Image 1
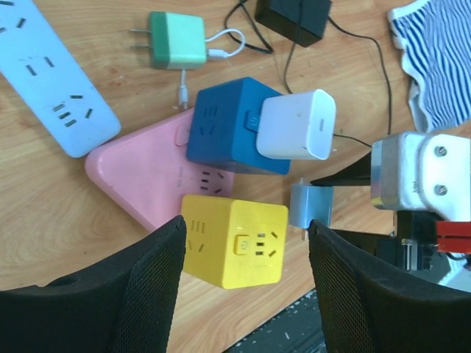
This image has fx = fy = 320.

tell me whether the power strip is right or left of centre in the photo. left
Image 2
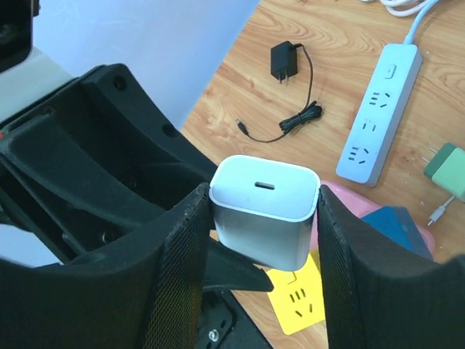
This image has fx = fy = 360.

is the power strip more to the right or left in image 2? right
